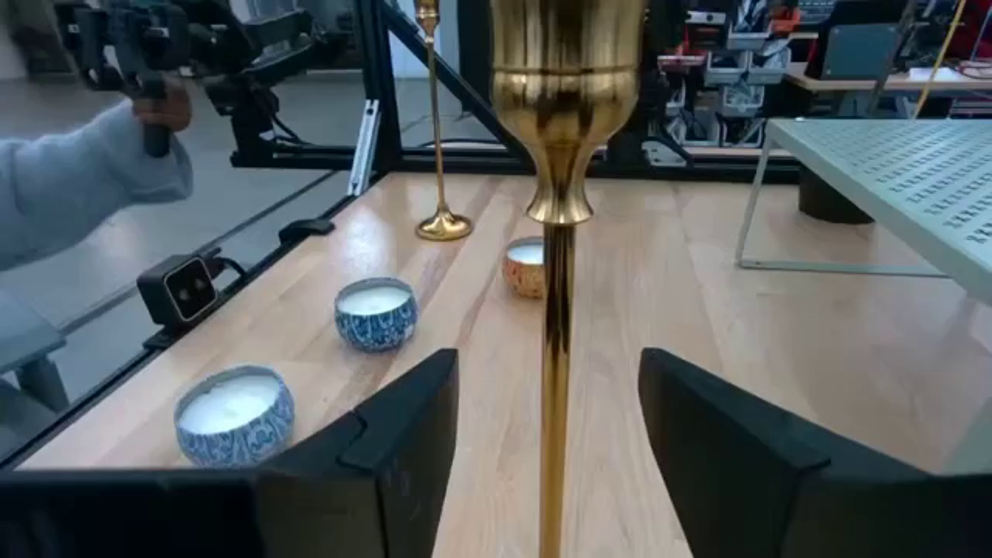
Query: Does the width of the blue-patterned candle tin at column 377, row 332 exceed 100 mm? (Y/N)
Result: N.
